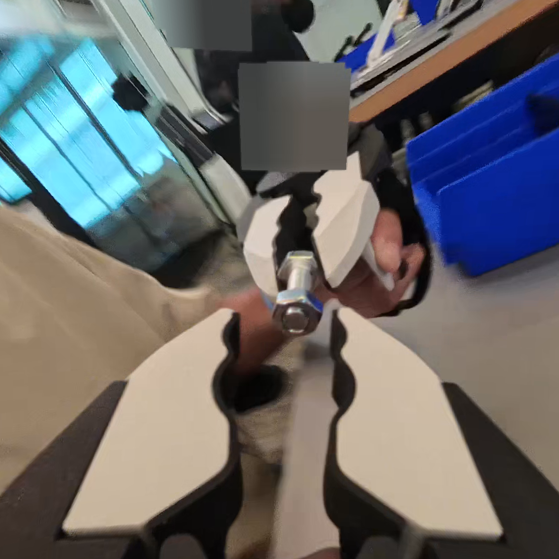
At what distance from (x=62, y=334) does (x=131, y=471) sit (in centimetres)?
28.8

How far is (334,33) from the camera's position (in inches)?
181.34

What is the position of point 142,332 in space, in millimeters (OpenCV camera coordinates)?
(-132, 56, 364)

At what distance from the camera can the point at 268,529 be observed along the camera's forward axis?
340 mm

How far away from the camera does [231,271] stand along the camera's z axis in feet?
12.04

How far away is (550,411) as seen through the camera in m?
0.22

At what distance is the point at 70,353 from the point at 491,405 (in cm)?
32.1

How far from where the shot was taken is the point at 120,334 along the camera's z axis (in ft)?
1.14

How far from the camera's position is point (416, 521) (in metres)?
0.06

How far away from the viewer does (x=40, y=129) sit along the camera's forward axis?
4.40 meters

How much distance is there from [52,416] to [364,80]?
81.2cm

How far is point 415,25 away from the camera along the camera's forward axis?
1.61 m

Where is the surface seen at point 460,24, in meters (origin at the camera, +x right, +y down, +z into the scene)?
(0.349, -0.473, 0.828)

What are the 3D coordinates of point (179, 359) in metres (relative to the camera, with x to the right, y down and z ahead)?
(-0.026, 0.022, 0.099)

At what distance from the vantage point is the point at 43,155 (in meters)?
4.44
